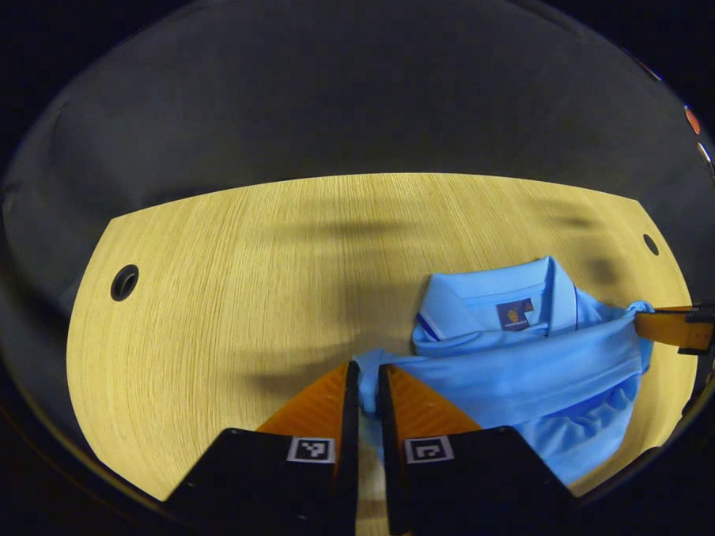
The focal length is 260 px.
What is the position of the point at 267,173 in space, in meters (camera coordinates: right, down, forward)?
(-0.117, -0.138, 0.292)

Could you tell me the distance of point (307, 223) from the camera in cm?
26.9

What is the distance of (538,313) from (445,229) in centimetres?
14.0

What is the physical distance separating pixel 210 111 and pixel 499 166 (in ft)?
1.208

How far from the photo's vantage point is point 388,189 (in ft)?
0.978

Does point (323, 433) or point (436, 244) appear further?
point (436, 244)

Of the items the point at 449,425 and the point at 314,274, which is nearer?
the point at 449,425

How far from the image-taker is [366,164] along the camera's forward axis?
0.964 feet

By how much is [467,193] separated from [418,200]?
7.3cm

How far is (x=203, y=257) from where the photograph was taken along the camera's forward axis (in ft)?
0.804

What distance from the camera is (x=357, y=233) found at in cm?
25.8

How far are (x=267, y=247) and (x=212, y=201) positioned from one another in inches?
5.64

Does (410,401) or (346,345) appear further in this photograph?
(346,345)

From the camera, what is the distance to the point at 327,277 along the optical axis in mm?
227

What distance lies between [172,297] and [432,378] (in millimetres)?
260

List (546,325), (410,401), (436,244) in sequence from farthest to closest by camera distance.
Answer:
(436,244)
(546,325)
(410,401)

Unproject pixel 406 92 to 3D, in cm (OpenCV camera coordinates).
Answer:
(4.8, -20.5, 19.7)

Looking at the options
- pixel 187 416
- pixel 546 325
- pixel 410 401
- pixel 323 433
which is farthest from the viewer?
pixel 546 325

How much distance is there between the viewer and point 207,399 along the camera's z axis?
6.18 inches

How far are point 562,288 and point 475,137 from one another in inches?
8.59

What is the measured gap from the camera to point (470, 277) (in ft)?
0.692

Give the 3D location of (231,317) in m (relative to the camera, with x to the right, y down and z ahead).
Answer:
(-0.114, 0.050, 0.204)

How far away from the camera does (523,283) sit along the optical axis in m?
0.207
